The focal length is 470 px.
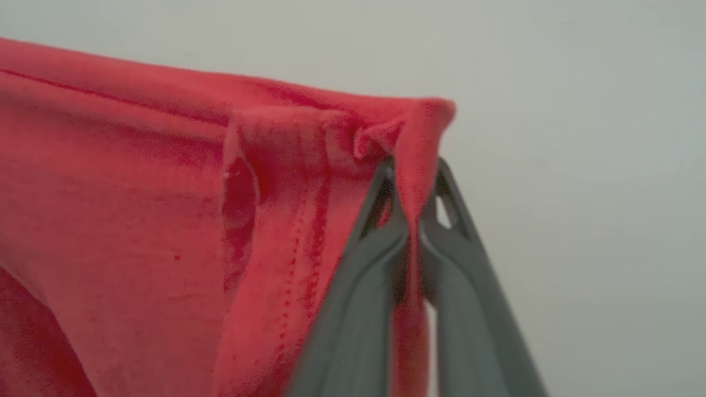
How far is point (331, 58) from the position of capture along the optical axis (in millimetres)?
415

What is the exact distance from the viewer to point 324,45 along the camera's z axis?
1.357ft

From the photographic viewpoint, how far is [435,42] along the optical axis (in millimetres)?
396

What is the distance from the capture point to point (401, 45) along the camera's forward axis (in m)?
0.404

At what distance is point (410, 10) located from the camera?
39.1 centimetres

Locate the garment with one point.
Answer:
(41,204)

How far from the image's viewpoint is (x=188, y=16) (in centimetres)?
43.7

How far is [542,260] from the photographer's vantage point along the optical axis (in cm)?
44.4
